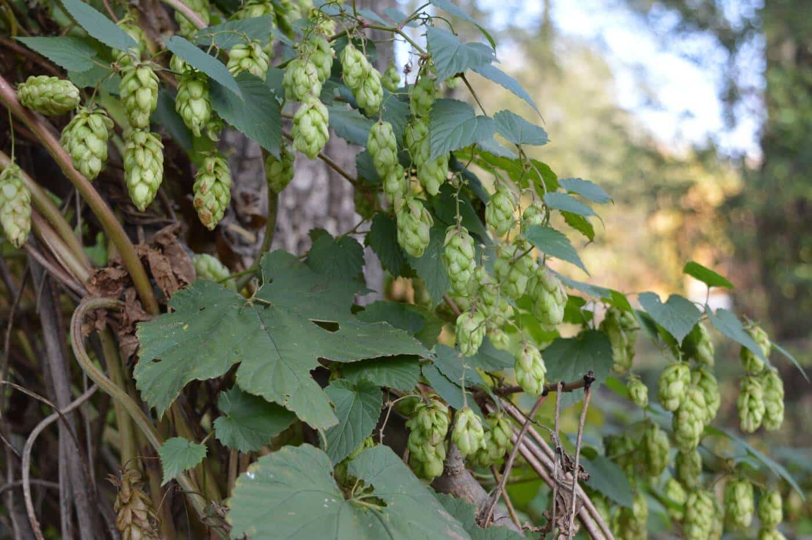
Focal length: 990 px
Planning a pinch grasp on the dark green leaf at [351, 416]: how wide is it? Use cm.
Roughly 3.0 centimetres.
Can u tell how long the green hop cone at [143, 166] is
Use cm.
around 3.9 centimetres
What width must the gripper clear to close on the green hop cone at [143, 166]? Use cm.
roughly 1.8 centimetres
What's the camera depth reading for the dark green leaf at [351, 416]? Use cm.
The depth is 48.5 centimetres.
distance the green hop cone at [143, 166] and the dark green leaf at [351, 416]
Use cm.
Close to 15.6 centimetres.
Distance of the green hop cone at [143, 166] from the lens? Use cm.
Maybe 47.1 centimetres.
